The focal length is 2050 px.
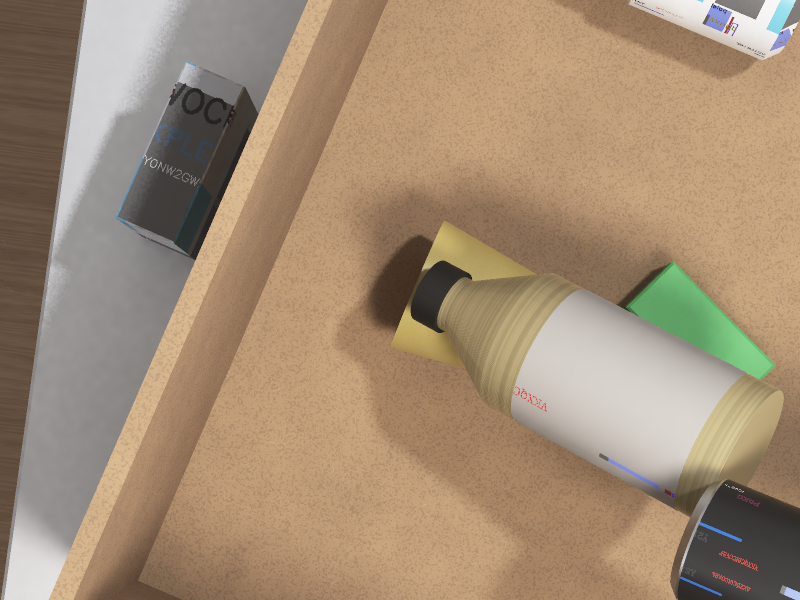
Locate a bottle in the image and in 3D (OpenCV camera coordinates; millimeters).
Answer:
(603, 381), at (85, 34, 853)

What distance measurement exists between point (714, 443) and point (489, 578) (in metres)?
0.19

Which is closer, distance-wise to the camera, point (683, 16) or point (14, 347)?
point (683, 16)

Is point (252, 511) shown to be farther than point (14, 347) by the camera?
No

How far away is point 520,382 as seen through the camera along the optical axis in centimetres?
86.9

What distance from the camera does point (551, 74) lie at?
100.4cm

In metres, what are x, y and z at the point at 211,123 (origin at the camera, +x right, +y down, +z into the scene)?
(-0.084, -0.079, 0.911)

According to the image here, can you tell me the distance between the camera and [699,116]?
1.00 meters

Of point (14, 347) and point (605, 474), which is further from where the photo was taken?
point (14, 347)

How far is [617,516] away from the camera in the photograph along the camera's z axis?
39.01 inches

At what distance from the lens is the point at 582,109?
39.49 inches

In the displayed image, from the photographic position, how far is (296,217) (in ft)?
3.28

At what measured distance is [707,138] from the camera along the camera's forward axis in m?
1.00

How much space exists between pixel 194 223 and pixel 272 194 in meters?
0.09

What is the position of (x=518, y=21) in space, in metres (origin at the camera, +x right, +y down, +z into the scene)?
(0.058, -0.137, 1.006)

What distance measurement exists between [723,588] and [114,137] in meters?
0.39

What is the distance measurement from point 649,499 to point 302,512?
168 mm

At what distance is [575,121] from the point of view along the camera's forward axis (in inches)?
39.48
